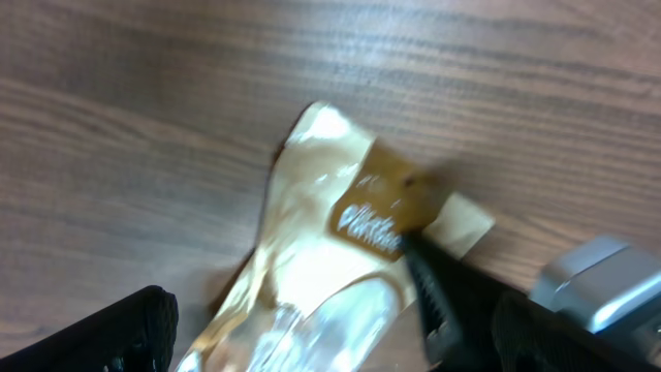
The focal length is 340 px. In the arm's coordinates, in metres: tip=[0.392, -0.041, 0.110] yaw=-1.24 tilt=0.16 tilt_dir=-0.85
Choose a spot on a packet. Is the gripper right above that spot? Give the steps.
Packet: at (322, 290)
Spot straight below the gripper: (303, 168)
Gap right in the picture ≈ 0.011 m
Gap up in the picture ≈ -0.088 m
Picture right, in the arm's axes = (cos(yaw), sin(yaw)) = (cos(-1.24), sin(-1.24)) = (0.325, -0.946)
Picture up, in the arm's axes = (-sin(yaw), cos(yaw)) = (0.946, 0.325)
Move = gap right × picture right + gap up × picture up = 0.011 × (0.325, -0.946) + (-0.088) × (0.946, 0.325) = (-0.080, -0.039) m
Target = tip + move = (0.392, -0.041) + (-0.080, -0.039) = (0.312, -0.080) m
Length of the move = √((-0.080)² + (-0.039)²) = 0.089 m
Lined up (within 0.02 m)? 0.089 ≥ 0.02, so no
